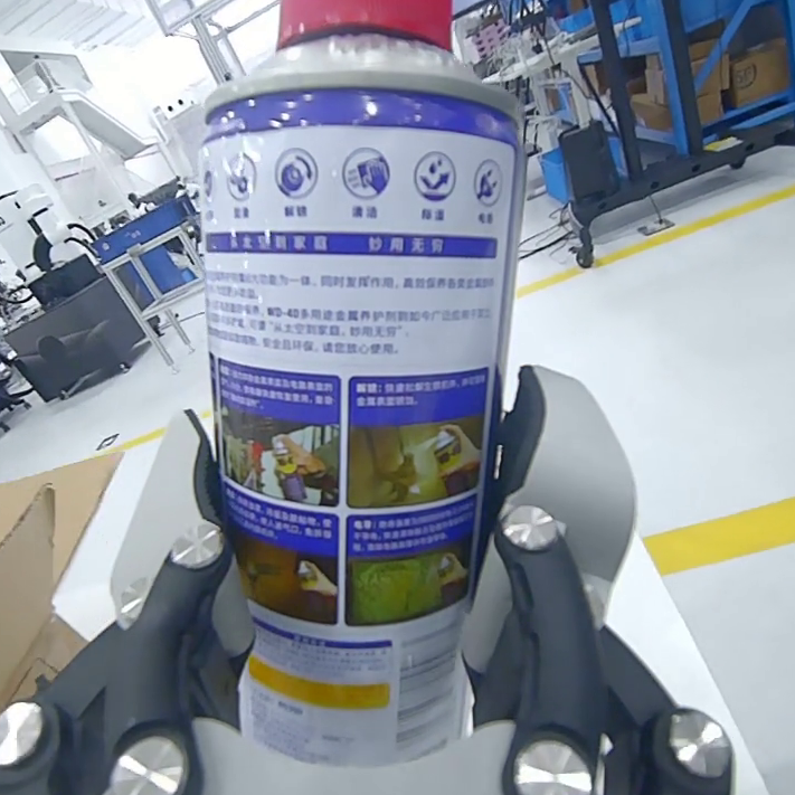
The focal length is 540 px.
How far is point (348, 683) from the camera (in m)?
0.101
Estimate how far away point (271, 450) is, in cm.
9.3
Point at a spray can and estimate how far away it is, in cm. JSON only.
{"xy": [351, 379], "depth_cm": 8.6}
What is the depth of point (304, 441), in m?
0.090
